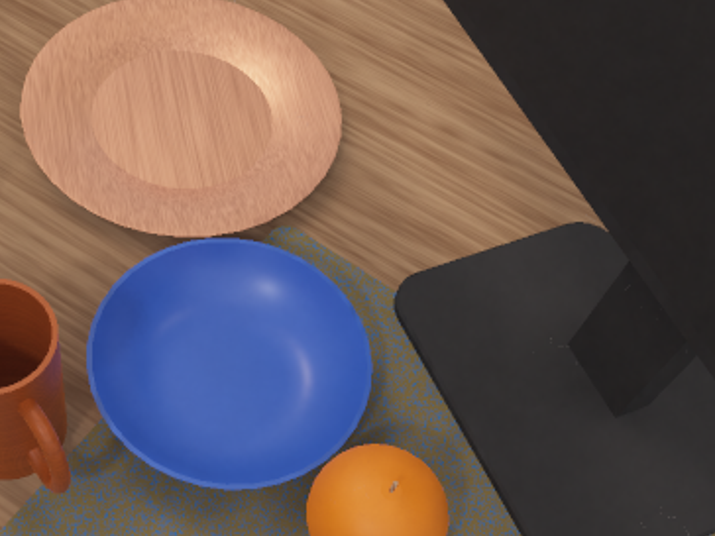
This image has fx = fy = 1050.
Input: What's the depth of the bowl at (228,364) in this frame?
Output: 63.4 centimeters
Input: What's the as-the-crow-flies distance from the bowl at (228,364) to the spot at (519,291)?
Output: 19.8 centimeters
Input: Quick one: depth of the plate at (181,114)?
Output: 74.0 centimeters
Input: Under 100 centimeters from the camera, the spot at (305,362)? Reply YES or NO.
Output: YES
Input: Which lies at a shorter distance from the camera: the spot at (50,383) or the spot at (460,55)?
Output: The spot at (50,383)
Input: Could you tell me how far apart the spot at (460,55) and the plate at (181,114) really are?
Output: 22.7 centimeters
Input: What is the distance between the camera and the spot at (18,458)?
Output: 55.0 centimeters
